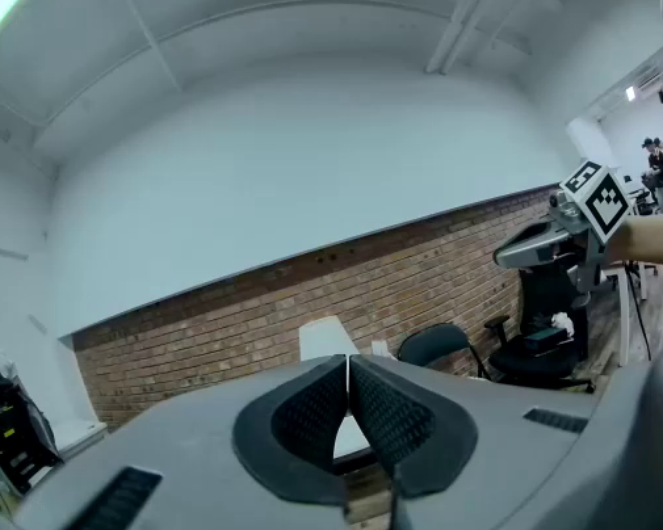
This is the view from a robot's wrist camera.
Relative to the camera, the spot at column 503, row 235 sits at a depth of 1.267 m.
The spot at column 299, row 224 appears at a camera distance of 1.011 m.
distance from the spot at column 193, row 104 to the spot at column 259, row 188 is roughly 0.979 m
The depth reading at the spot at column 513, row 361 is 0.797 m.
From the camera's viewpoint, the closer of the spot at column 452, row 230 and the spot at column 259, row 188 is the spot at column 259, row 188.
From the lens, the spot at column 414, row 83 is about 1.218 m away.
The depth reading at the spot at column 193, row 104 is 1.045 m.
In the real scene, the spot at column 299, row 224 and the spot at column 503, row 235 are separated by 1.563 m, point to point.
